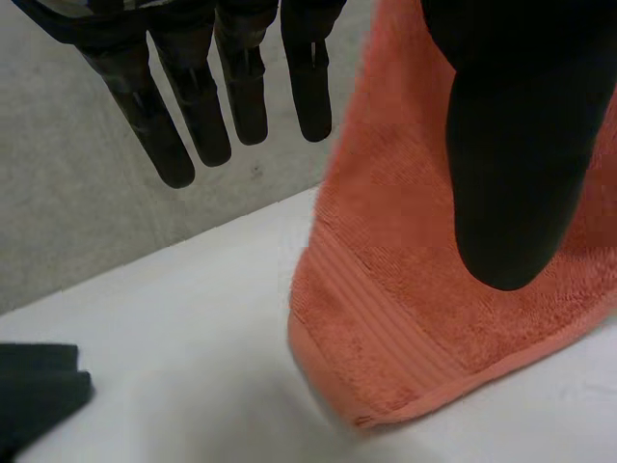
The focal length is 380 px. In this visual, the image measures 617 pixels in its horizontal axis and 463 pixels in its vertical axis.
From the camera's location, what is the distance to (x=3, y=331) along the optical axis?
1.545 ft

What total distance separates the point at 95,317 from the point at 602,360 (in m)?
0.446

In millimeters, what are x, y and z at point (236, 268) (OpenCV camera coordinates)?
(-84, 39, 439)

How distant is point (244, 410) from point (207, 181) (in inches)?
20.83

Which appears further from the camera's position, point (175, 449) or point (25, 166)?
point (25, 166)

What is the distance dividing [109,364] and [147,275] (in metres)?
0.230

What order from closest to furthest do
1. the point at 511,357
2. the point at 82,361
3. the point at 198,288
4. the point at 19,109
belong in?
1. the point at 511,357
2. the point at 82,361
3. the point at 198,288
4. the point at 19,109

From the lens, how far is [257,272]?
0.410 metres

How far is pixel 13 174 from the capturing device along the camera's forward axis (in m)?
0.534

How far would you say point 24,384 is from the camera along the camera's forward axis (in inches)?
9.52

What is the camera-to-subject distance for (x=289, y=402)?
218 millimetres

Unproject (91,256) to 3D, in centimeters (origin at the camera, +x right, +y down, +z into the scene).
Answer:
(-34.9, 3.4, 60.0)

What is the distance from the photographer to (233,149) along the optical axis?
2.310ft

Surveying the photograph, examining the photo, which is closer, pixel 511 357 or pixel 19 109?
pixel 511 357

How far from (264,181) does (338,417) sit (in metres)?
0.592

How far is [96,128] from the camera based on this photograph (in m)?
0.583

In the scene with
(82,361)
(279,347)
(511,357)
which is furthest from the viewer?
(82,361)

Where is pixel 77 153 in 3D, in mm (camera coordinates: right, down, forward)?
(-354, -124, 574)

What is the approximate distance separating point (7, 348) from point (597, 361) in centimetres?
41.1

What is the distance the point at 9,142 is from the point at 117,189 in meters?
0.149

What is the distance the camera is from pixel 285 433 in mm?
198

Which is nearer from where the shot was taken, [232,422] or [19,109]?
[232,422]

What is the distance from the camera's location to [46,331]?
422 millimetres
